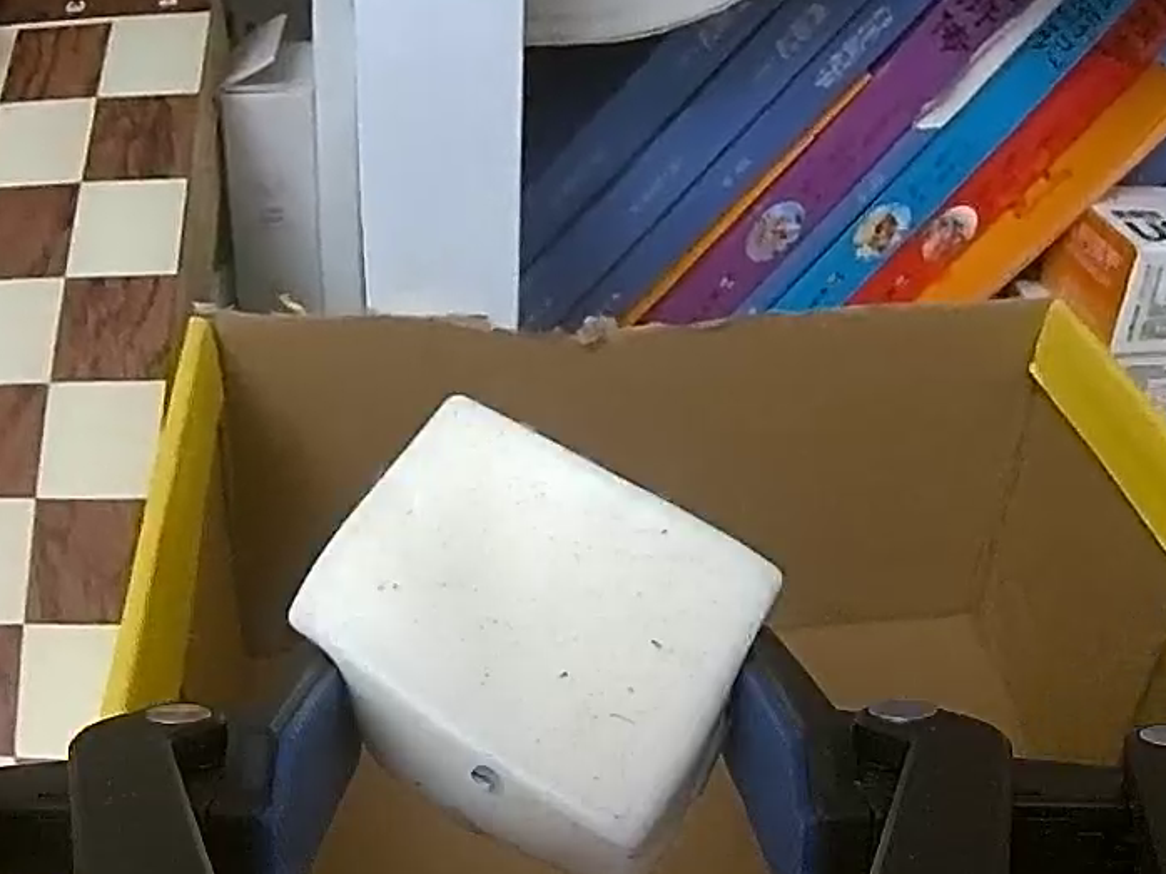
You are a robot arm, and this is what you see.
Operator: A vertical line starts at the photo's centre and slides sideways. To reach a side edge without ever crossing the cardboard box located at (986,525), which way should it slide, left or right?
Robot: left
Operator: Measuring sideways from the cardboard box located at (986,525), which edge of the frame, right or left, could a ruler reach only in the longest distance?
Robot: left
